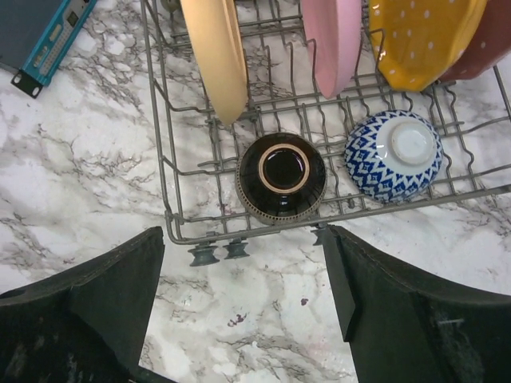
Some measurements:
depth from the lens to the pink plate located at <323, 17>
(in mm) 375 mm
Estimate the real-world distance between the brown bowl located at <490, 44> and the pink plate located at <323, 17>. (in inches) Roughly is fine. 7 in
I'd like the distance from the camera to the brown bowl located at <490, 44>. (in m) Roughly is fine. 0.31 m
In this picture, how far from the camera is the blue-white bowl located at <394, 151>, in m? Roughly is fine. 0.33 m
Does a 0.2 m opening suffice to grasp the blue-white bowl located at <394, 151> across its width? yes
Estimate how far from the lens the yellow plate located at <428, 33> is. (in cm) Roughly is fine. 33 cm
